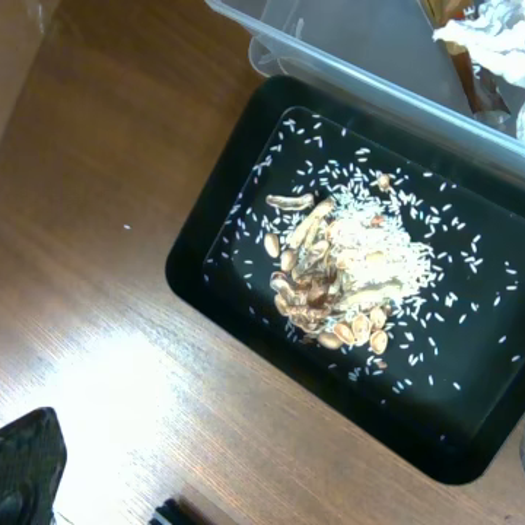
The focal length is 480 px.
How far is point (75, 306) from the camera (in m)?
0.460
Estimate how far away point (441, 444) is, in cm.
33.9
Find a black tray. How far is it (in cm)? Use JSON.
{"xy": [444, 422], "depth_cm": 33.9}
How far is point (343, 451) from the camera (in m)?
0.366
